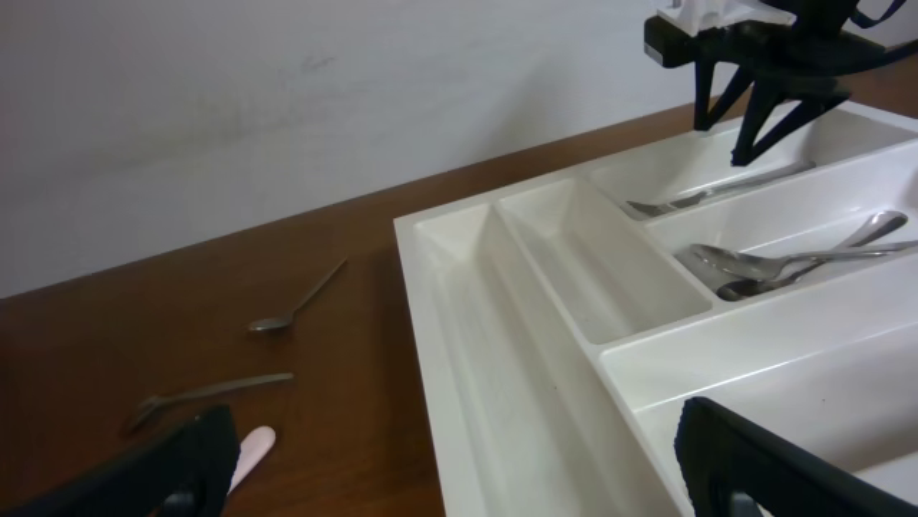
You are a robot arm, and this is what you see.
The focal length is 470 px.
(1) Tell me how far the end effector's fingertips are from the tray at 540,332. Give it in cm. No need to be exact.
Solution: Around 23 centimetres to the tray at 540,332.
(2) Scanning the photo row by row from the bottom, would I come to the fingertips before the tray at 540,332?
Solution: Yes.
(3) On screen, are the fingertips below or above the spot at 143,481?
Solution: The fingertips appear above the spot at 143,481 in the image.
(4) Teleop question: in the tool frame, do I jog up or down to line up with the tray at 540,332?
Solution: For pointing at the tray at 540,332, the required vertical shift in the tool frame is down.
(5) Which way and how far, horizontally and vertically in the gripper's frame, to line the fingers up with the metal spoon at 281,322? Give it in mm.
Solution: The gripper should go 161 millimetres to the left and 162 millimetres down.
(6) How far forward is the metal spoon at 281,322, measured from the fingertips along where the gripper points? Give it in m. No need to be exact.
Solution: 0.28 metres in the pointing direction.
